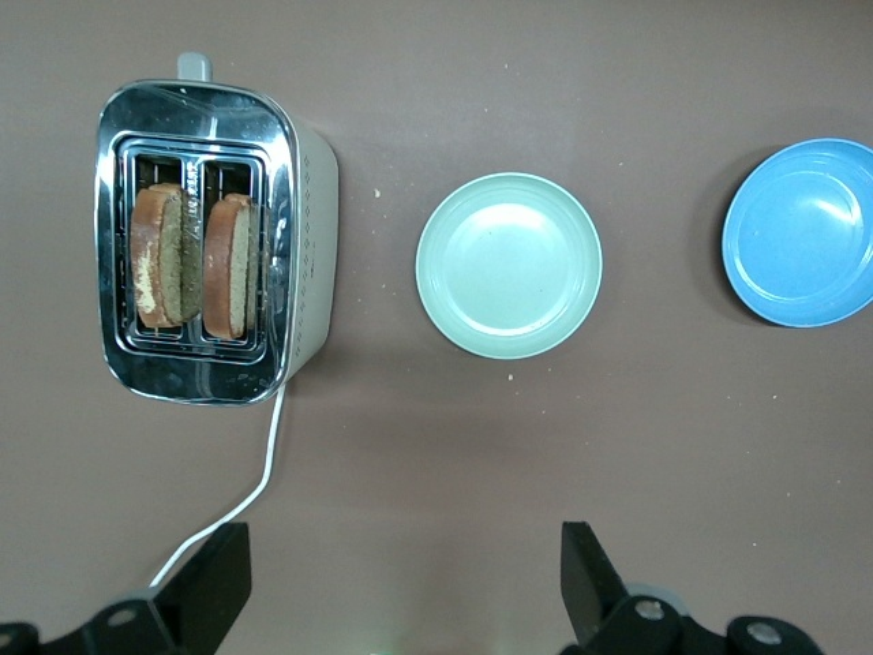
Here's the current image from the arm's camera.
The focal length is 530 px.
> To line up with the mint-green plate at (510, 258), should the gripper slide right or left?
right
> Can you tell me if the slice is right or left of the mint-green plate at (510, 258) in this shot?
left
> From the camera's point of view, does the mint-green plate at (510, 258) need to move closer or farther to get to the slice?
closer
